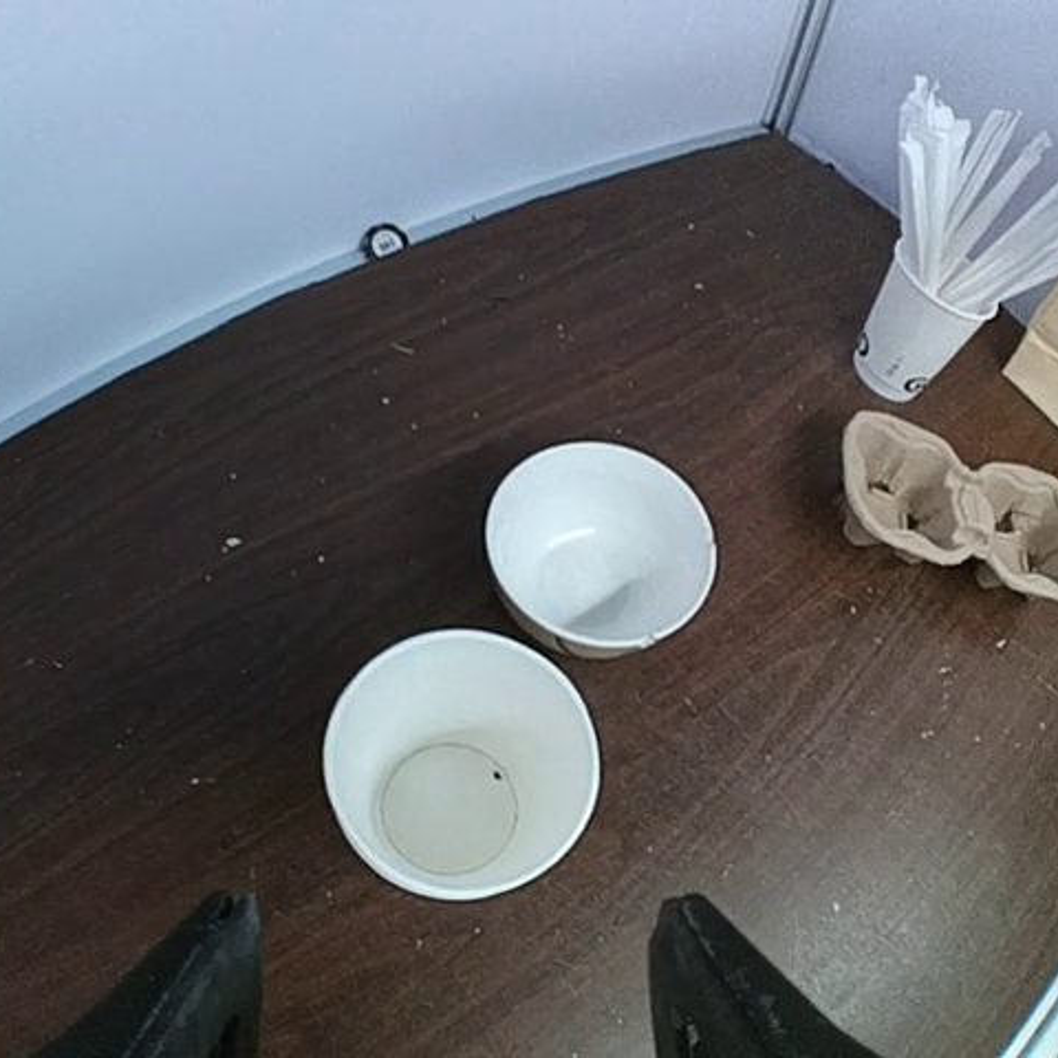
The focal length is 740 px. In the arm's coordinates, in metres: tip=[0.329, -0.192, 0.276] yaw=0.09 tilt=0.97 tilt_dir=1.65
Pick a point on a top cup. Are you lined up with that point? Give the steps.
Top cup: pixel (461, 763)
Spot straight below the gripper: (445, 950)
Gap right in the picture ≈ 0.006 m
Gap up in the picture ≈ 0.085 m
Picture right, in the arm's axes = (cos(yaw), sin(yaw)) = (cos(0.09), sin(0.09)) = (0.996, 0.090)
Picture up, in the arm's axes = (-sin(yaw), cos(yaw)) = (-0.090, 0.996)
Move = gap right × picture right + gap up × picture up = 0.006 × (0.996, 0.090) + 0.085 × (-0.090, 0.996) = (-0.002, 0.085) m
Target = tip + move = (0.329, -0.192) + (-0.002, 0.085) = (0.327, -0.107) m
Length of the move = √((-0.002)² + 0.085²) = 0.085 m
Lined up (within 0.02 m)? 0.085 ≥ 0.02, so no
